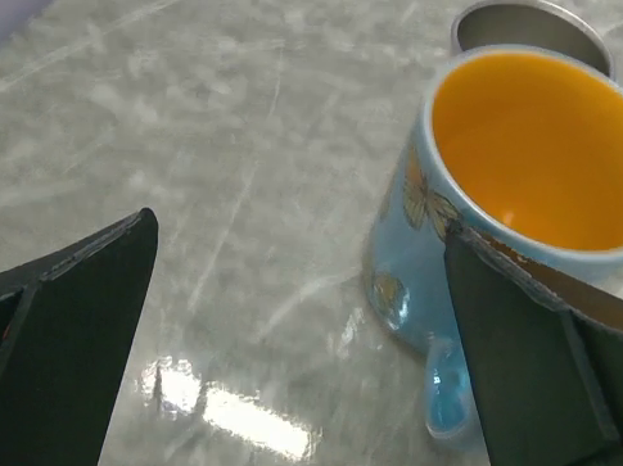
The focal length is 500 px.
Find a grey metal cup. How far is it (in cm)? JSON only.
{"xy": [533, 30], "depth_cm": 26.2}
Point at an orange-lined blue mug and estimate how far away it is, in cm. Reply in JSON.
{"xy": [540, 176], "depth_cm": 21.5}
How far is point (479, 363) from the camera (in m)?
0.118
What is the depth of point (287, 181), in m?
0.277
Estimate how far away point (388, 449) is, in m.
0.206
